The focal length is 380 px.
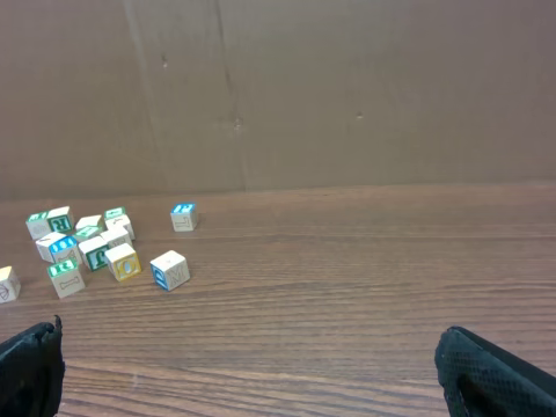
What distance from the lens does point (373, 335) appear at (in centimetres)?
33.3

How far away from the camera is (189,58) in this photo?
0.570 metres

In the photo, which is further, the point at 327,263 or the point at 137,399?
the point at 327,263

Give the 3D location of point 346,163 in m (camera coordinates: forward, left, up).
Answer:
(0.612, -0.110, 0.072)

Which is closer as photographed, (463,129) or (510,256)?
(510,256)

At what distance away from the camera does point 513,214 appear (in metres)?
0.494

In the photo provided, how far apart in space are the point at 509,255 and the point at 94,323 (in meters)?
0.445

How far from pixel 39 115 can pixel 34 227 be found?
0.761 ft

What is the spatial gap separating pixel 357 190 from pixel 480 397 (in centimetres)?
53.8

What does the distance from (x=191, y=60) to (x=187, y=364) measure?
0.443 meters

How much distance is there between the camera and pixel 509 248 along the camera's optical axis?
1.401 feet

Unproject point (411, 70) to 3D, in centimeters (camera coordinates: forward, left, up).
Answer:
(53.8, -18.8, 19.6)

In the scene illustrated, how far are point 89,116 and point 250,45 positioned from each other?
0.314 metres

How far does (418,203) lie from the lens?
1.791 feet

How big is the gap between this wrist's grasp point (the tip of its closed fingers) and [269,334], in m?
0.263

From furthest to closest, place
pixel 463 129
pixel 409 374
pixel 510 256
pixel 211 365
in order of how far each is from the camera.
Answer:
pixel 463 129
pixel 510 256
pixel 211 365
pixel 409 374

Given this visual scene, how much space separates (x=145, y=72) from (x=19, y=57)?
9.25 inches

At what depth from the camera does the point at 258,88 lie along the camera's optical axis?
57.7 centimetres

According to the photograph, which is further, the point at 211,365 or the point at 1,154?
the point at 1,154

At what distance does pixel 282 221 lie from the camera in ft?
1.767

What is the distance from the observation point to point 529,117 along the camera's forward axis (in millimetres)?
547

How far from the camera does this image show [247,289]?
40.8 centimetres

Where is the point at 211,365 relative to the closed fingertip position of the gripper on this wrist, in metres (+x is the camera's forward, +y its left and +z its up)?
(0.222, 0.052, -0.099)

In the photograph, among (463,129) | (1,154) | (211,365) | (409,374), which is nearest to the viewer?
(409,374)

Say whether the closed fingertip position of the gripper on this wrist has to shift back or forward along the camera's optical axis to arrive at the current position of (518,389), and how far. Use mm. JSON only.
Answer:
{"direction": "back", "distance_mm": 26}

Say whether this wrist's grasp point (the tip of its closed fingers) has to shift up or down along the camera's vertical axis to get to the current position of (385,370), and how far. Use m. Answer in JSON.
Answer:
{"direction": "down", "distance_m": 0.093}

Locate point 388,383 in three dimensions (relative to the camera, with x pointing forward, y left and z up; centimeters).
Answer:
(28.8, -8.3, -13.3)
